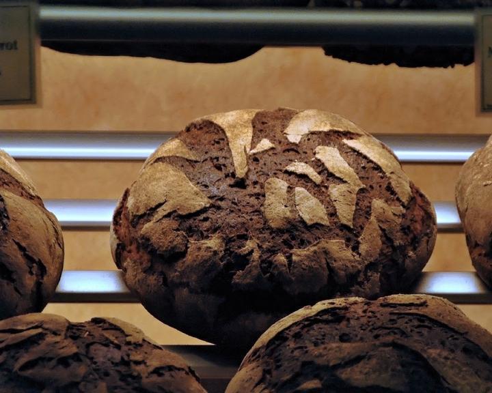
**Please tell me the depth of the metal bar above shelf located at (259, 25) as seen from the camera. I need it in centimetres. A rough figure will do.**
95

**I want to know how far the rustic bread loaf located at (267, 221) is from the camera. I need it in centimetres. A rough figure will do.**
105

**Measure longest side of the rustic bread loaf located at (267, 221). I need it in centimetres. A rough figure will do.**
28

